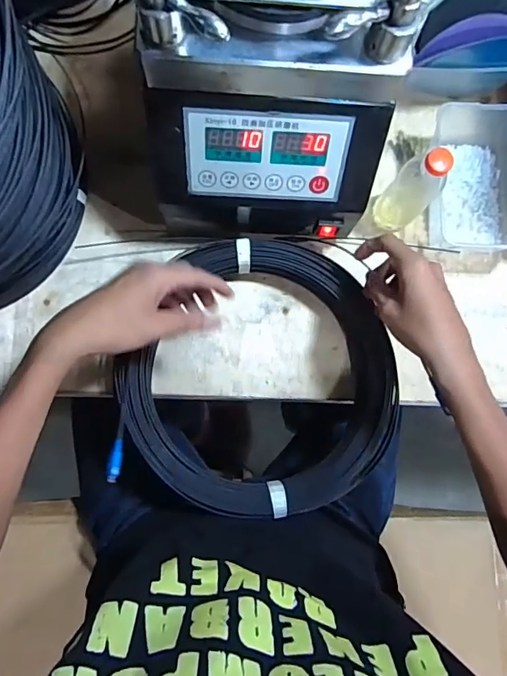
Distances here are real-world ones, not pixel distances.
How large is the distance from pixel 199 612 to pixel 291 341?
1.079 feet

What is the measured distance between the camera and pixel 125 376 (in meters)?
0.507

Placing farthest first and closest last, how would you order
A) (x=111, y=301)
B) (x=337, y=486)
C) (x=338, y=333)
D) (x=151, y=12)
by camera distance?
(x=338, y=333)
(x=337, y=486)
(x=111, y=301)
(x=151, y=12)

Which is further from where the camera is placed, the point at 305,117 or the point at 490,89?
the point at 490,89

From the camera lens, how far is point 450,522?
0.673 meters

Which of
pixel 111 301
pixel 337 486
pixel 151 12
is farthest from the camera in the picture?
pixel 337 486

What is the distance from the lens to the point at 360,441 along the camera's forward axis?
1.713 feet

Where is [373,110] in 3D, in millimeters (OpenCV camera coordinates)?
(105, -201, 409)

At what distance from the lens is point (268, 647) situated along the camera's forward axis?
294mm

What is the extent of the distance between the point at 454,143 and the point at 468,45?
0.390ft

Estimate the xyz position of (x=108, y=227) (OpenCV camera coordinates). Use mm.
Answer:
(-181, -139, 581)

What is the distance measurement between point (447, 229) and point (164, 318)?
39.1cm

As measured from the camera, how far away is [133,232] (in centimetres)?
58.4

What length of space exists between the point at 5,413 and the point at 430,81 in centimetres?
63.5

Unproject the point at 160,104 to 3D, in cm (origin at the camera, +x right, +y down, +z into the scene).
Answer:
(-8.2, -20.7, 41.1)

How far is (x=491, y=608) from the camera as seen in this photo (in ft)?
2.047

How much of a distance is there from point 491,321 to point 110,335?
467mm

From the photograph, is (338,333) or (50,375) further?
(338,333)

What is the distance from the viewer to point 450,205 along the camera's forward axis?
1.940 feet

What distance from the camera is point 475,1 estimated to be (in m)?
0.527

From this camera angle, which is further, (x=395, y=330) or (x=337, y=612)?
(x=395, y=330)

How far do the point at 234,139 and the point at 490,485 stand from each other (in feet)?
1.270

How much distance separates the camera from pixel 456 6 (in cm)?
53.3
